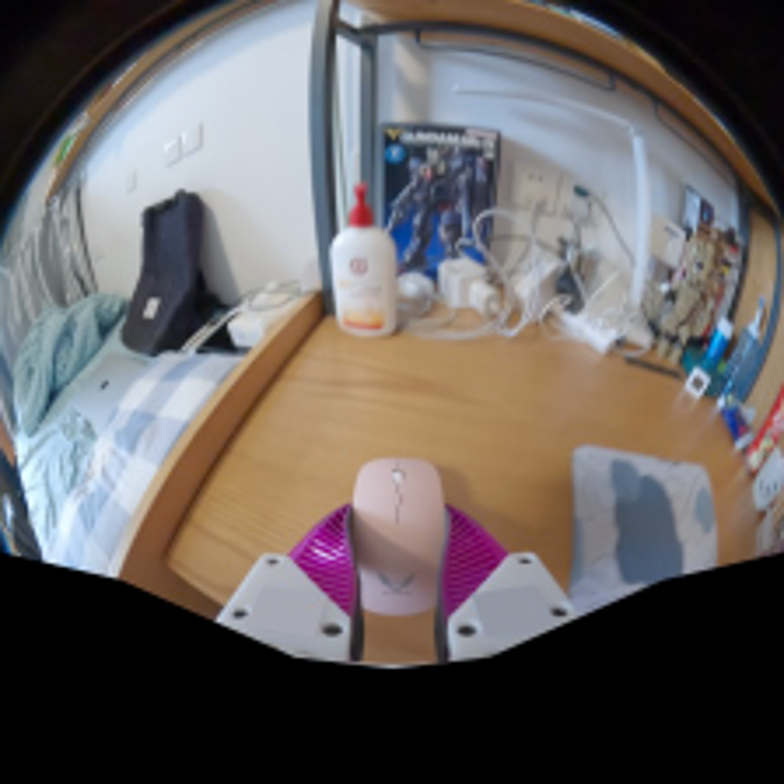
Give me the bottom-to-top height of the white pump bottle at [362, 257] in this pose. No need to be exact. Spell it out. Six inches.
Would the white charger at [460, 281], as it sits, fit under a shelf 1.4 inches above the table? No.
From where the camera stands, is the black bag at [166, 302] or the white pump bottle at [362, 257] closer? The white pump bottle.
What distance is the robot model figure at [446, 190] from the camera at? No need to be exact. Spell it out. Sixteen inches.
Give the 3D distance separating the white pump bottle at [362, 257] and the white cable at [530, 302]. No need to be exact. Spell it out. Ten inches.
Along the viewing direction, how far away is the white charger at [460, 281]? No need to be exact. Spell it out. Eighteen inches.
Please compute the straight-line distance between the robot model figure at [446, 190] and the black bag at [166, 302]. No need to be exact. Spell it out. Twenty-nine inches.
